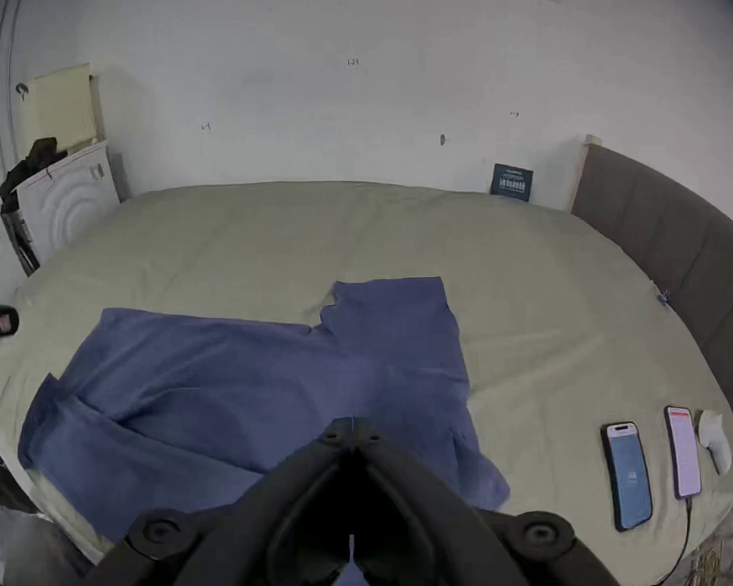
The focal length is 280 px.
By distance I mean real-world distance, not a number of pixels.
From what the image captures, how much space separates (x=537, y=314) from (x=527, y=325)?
0.141 feet

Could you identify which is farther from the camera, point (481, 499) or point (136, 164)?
point (136, 164)

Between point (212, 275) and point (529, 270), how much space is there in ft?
2.062

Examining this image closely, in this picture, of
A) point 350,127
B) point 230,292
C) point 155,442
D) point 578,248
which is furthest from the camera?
point 350,127

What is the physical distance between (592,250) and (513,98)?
0.630 meters

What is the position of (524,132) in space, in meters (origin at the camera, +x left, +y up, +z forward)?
(-0.612, 0.618, 0.834)

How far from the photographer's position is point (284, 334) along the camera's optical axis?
0.347m

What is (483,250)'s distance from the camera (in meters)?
0.565

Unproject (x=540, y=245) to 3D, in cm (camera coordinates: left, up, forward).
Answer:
(-43.5, 12.1, 59.8)

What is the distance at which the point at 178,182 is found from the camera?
1065mm

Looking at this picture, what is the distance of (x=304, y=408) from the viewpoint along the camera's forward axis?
275mm

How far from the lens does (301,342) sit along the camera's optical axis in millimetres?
337

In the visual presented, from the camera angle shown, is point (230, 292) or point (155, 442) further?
point (230, 292)

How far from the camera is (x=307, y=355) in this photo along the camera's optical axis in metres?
0.323

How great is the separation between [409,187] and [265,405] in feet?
2.883

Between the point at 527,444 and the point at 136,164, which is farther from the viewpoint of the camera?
the point at 136,164

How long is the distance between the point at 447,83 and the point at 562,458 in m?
1.085

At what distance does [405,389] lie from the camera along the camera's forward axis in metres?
0.290

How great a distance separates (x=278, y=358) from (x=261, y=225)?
1.407 feet

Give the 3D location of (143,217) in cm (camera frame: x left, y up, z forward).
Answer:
(78.2, 27.5, 73.9)

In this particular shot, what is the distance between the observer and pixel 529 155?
88.6 centimetres

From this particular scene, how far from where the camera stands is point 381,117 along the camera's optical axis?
87.9 centimetres

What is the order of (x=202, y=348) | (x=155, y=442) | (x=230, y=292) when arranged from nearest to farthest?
(x=155, y=442) < (x=202, y=348) < (x=230, y=292)
